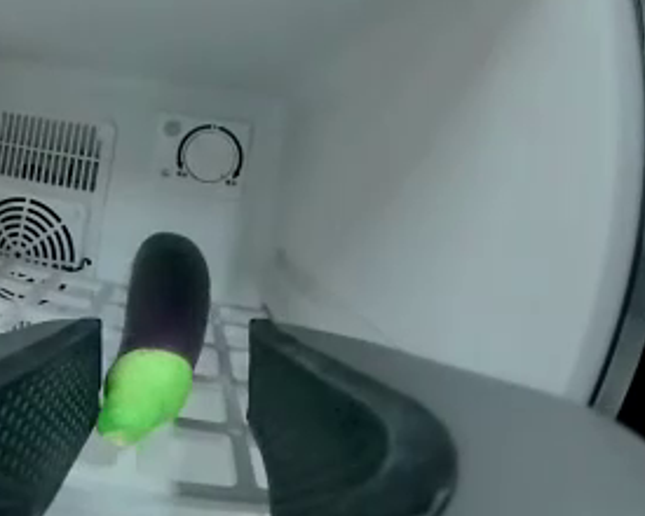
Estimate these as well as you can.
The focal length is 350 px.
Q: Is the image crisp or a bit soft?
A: The image is a bit soft, with fine details slightly blurred.
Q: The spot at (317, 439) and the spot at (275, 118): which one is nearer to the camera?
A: the spot at (317, 439)
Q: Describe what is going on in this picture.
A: A gripper with two dark jaws is reaching into what looks like a white fridge or freezer compartment. Between the jaws is a dark purple, eggplant-like object with a bright green end, above a wire shelf. The back wall has a round dial and some vents.
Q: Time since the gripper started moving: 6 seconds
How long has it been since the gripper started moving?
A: It has been 6 seconds since the gripper started moving.
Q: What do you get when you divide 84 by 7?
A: Dividing 84 by 7 gives 12.
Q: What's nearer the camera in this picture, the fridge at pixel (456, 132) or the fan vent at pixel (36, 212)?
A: the fridge
